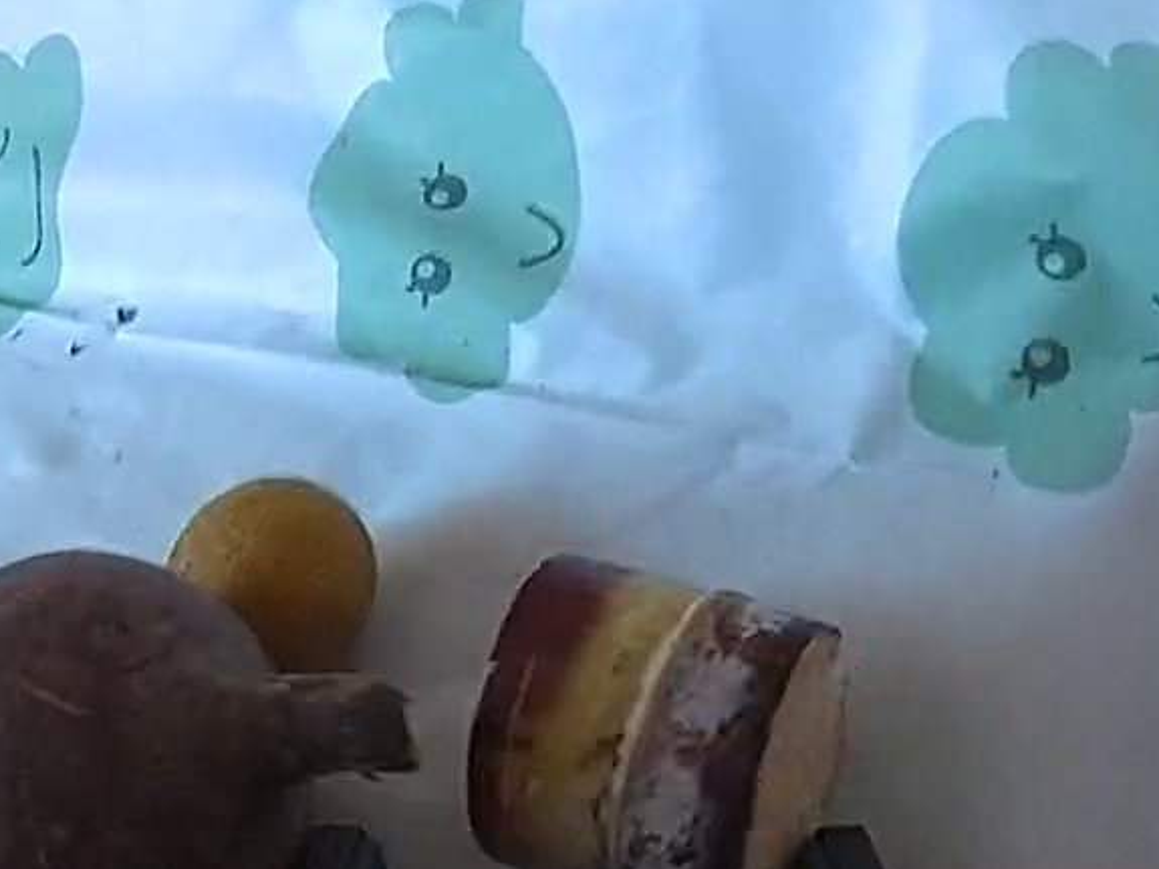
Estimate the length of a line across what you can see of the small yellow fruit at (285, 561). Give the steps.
Physical span ≈ 2.4 cm
Endpoints: (218, 496), (362, 634)
Span in the image = √((362 - 218)² + (634 - 496)²) = 199 px
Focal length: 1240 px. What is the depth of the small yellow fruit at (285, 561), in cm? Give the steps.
Depth = focal length × physical span / span in the image = 1240 × 2.4 / 199 = 15.0 cm
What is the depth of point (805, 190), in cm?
16.7
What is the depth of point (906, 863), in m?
0.125
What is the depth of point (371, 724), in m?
0.111
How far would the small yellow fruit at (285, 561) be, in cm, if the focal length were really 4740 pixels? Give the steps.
Depth = focal length × physical span / span in the image = 4740 × 2.4 / 199 = 57.2 cm
